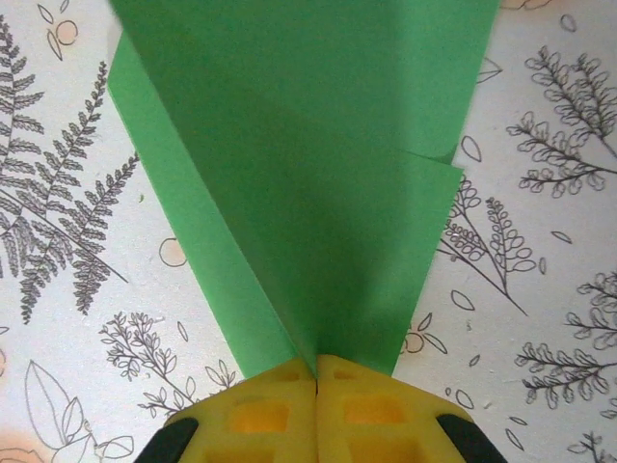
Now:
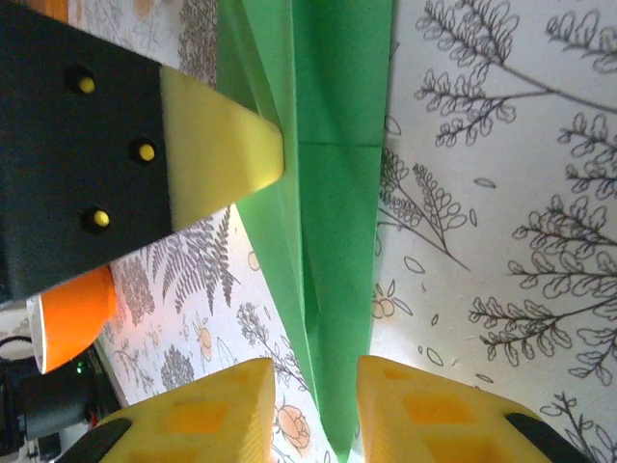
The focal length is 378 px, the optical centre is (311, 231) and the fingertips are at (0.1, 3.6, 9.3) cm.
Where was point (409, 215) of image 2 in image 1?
[469, 247]
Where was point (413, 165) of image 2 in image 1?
[487, 197]
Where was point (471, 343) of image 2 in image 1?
[512, 386]
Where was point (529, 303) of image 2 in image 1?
[579, 352]
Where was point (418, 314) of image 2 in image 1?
[455, 353]
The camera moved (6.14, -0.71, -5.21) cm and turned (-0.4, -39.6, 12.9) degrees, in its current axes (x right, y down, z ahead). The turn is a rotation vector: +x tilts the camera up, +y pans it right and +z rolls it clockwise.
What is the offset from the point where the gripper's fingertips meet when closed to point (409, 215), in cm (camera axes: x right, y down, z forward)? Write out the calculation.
In image 1: (469, 247)
Lens distortion: small
Without the rotation = (469, 247) rotated by (0.4, 39.6, -12.9) degrees = (1025, 138)
Parallax in x = 1025 - 409 = 616 px
Pixels from centre = 1025 - 311 = 714 px
Depth = (focal length * move right - pixels from centre * move ahead) / parallax = (378 * 6.14 - 714 * (-5.21)) / 616 = (2320.92 - (-3719.94)) / 616 = 6040.86 / 616 = 9.8 cm
Right of the camera = (x - centre x) * depth / focal length = (409 - 311) * 9.8 / 378 = 2.5 cm
Down from the camera = (y - centre y) * depth / focal length = (215 - 231) * 9.8 / 378 = -0.4 cm
Offset = (right, down, depth) - fingertips = (2.5, -0.4, 9.8) - (0.1, 3.6, 9.3) = (2.4, -4.0, 0.5) cm
Would the fingertips close on that exact spot? no
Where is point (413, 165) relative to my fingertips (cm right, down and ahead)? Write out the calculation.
In image 1: (487, 197)
Lens distortion: small
Without the rotation = (487, 197) rotated by (0.4, 39.6, -12.9) degrees = (1062, 25)
Parallax in x = 1062 - 413 = 649 px
Pixels from centre = 1062 - 311 = 751 px
Depth = (focal length * move right - pixels from centre * move ahead) / parallax = (378 * 6.14 - 751 * (-5.21)) / 649 = (2320.92 - (-3912.71)) / 649 = 6233.63 / 649 = 9.6 cm
Right of the camera = (x - centre x) * depth / focal length = (413 - 311) * 9.6 / 378 = 2.6 cm
Down from the camera = (y - centre y) * depth / focal length = (165 - 231) * 9.6 / 378 = -1.7 cm
Offset = (right, down, depth) - fingertips = (2.6, -1.7, 9.6) - (0.1, 3.6, 9.3) = (2.5, -5.3, 0.3) cm
Would the fingertips close on that exact spot? no
